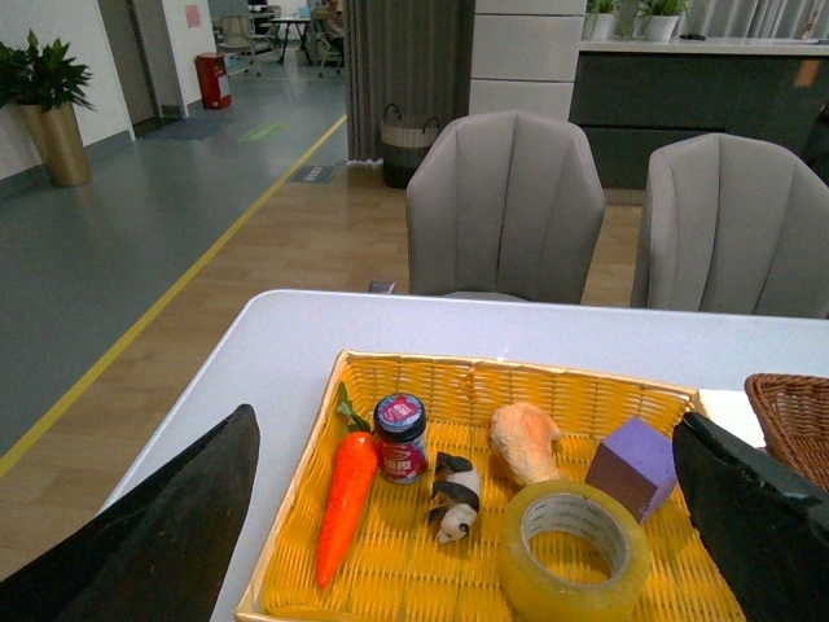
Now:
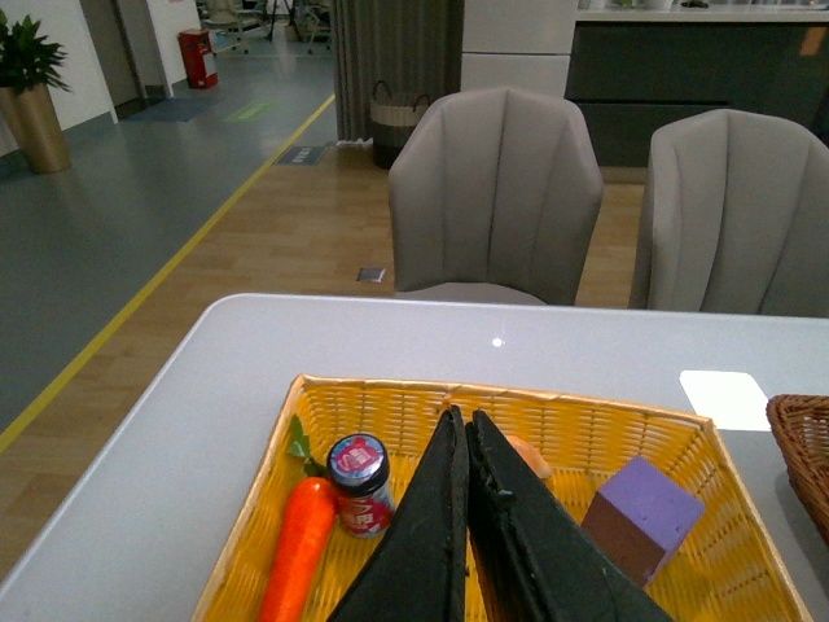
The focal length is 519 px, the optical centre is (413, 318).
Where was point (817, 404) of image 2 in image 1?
[789, 381]
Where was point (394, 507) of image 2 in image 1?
[427, 459]
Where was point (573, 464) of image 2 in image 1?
[579, 430]
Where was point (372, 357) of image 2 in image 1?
[399, 345]
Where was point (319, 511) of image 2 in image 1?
[365, 458]
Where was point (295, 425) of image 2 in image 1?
[342, 390]
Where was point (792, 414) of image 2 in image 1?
[767, 389]
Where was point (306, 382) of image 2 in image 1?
[349, 356]
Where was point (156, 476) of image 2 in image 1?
hidden
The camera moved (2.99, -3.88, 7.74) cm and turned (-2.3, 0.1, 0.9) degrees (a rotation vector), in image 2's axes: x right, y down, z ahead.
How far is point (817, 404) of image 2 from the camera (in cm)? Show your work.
Match in image 1: (789, 381)
Lens distortion: small
With the camera's turn undone = (789, 381) rotated by (2.3, -0.1, -0.9) degrees = (787, 354)
Shift in y = 354 - 404 = -50 px
Pixels from centre = 354 - 318 = 36 px
Depth = (focal length * move down - pixels from centre * move ahead) / shift = (519 * (-3.88) - 36 * 7.74) / (-50) = (-2013.72 - 278.64) / (-50) = -2292.36 / (-50) = 45.8 cm
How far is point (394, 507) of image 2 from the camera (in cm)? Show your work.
Match in image 1: (427, 459)
Lens distortion: small
With the camera's turn undone = (427, 459) rotated by (2.3, -0.1, -0.9) degrees = (428, 437)
Shift in y = 437 - 507 = -70 px
Pixels from centre = 437 - 318 = 119 px
Depth = (focal length * move down - pixels from centre * move ahead) / shift = (519 * (-3.88) - 119 * 7.74) / (-70) = (-2013.72 - 921.06) / (-70) = -2934.78 / (-70) = 41.9 cm
